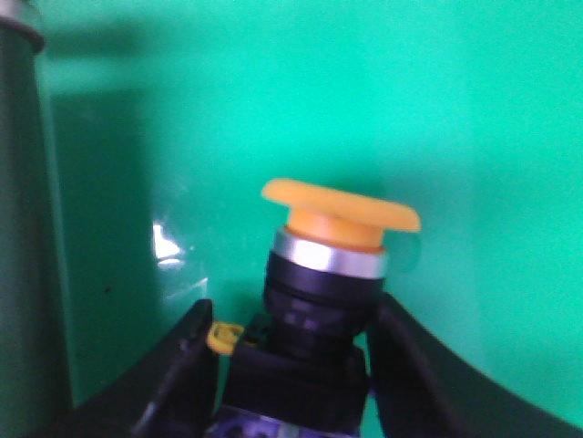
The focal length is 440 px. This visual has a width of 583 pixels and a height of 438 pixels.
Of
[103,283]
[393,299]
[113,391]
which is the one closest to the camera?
[113,391]

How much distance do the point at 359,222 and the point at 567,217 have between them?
90 millimetres

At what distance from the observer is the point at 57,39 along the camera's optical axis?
0.459 feet

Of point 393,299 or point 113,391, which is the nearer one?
point 113,391

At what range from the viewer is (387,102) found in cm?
14.8

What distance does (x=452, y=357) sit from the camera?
83mm

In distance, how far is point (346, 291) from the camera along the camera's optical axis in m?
0.099

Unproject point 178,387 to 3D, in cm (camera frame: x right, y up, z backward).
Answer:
(-2.1, -3.2, -8.1)

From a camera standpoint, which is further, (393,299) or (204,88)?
(204,88)

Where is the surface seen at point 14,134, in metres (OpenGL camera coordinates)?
(-0.055, 0.015, -0.088)

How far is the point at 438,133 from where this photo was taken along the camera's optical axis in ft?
0.488

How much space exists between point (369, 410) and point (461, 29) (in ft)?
0.413

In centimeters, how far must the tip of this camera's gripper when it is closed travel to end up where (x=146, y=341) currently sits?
5.0

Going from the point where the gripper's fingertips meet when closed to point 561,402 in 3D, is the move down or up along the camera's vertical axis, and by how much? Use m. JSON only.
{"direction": "down", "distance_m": 0.031}

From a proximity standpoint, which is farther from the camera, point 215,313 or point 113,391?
point 215,313

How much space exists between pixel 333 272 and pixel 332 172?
0.054 metres

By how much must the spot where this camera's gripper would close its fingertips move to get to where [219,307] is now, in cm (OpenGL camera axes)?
(-2.4, 0.1, -2.1)

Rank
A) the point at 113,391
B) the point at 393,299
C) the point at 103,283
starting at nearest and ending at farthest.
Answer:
1. the point at 113,391
2. the point at 393,299
3. the point at 103,283

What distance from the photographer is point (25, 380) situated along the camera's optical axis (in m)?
0.083

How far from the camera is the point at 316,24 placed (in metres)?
0.147

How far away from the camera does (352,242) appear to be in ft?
0.334

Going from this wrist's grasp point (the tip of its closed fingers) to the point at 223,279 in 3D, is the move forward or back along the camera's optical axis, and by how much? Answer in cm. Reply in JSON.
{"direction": "forward", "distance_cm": 2.2}

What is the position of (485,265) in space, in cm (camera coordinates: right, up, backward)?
(6.2, -1.8, -14.7)

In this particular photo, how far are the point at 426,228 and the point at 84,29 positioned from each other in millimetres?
126

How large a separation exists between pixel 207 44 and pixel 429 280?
0.343ft

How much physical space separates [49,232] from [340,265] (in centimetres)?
6.2

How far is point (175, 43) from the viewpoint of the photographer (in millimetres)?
143
